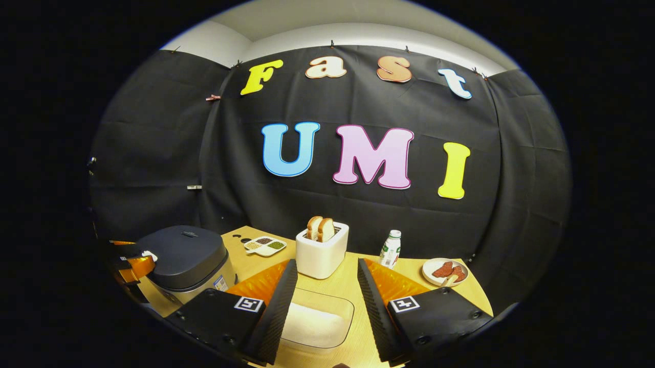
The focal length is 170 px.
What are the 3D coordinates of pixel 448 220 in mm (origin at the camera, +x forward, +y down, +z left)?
(626, 183, -583)

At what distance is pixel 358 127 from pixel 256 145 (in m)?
0.551

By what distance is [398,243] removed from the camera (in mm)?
463

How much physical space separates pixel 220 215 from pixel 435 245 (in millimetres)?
1237

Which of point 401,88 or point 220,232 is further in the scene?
point 220,232

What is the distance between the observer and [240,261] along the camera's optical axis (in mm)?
486

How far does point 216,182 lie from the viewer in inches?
32.45

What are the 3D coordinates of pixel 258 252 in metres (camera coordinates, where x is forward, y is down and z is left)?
(0.560, 0.290, 0.275)

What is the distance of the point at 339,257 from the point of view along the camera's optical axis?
539 millimetres

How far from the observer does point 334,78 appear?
69.8 cm

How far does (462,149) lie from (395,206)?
0.482 metres

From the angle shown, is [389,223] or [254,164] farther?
[254,164]

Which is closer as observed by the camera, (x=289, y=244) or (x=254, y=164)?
(x=289, y=244)

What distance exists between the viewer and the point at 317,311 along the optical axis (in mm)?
306

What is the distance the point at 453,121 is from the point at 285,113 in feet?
2.868

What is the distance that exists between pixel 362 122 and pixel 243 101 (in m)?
0.771

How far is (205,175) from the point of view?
80.4 cm

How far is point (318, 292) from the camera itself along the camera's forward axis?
1.320 ft

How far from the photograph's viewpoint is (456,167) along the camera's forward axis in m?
0.598

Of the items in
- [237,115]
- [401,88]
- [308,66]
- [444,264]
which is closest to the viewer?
[444,264]

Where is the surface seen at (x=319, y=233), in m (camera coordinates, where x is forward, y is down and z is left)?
(0.484, 0.160, 0.028)

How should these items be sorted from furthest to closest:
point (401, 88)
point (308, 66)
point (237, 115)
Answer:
point (237, 115)
point (308, 66)
point (401, 88)

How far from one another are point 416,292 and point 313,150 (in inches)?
29.21
